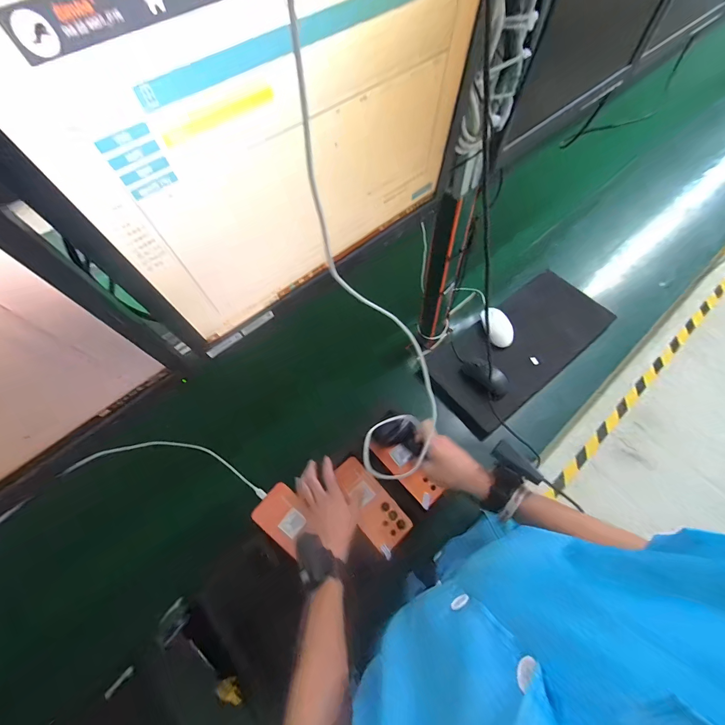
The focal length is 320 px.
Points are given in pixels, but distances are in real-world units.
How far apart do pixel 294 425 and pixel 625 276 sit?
102.1cm

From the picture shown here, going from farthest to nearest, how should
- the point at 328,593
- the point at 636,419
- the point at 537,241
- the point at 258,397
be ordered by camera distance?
the point at 636,419, the point at 537,241, the point at 258,397, the point at 328,593

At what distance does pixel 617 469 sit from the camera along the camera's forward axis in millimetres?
1356

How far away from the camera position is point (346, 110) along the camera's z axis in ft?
0.848

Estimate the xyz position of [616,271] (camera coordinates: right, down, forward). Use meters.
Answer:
(0.742, -0.266, 0.945)

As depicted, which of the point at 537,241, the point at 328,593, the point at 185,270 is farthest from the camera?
the point at 537,241

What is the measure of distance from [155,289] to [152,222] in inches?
2.24

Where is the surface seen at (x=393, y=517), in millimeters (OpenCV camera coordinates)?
(57, 283, 592)

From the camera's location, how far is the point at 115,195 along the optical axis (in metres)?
0.195

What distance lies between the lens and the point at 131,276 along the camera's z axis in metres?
0.235

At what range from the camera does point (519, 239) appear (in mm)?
1043

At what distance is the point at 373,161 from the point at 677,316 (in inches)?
79.51

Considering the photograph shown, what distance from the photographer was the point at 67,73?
0.149m

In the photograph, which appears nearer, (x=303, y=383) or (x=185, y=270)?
(x=185, y=270)

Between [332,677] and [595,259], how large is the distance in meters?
1.147

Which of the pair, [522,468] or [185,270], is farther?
[522,468]

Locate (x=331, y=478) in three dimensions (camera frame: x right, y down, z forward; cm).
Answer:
(-5.5, 20.4, 57.2)

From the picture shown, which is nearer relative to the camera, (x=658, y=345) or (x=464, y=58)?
(x=464, y=58)

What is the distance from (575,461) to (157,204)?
1617 millimetres

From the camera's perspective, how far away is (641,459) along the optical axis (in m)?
1.354

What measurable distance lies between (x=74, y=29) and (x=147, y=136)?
0.152 feet

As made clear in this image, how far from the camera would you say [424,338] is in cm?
79.0

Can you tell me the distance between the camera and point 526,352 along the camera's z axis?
30.87 inches
